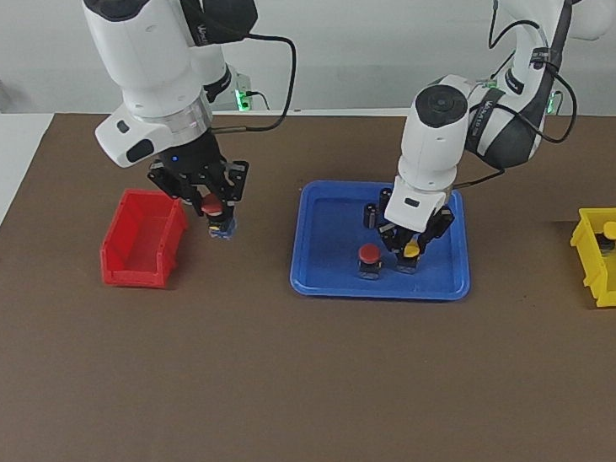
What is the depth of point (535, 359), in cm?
90.1
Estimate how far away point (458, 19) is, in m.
1.761
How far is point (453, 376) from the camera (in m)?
0.881
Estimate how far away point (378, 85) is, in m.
1.971
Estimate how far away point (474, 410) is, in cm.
85.1
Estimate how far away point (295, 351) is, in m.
0.902
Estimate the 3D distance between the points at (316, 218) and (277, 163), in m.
0.179
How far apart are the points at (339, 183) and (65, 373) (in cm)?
60.0
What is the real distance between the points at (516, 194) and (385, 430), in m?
0.564
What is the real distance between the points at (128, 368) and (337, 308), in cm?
36.9
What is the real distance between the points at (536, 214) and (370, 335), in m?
0.438
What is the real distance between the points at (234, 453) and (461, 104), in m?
0.625
